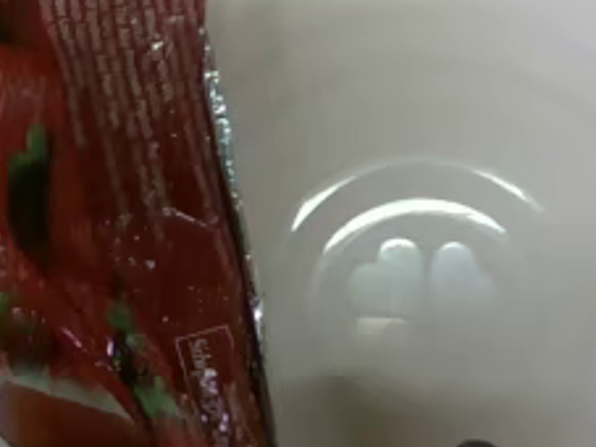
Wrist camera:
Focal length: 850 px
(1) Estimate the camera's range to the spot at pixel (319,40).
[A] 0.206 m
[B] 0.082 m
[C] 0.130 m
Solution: C
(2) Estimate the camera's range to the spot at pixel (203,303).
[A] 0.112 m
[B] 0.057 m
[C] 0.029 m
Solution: A
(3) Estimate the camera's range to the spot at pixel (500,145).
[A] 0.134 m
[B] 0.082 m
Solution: A
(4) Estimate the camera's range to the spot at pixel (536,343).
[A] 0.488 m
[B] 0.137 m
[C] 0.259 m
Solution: B
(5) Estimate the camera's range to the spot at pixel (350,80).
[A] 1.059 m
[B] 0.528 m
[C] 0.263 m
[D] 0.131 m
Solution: D
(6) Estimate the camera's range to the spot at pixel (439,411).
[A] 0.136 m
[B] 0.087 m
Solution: A
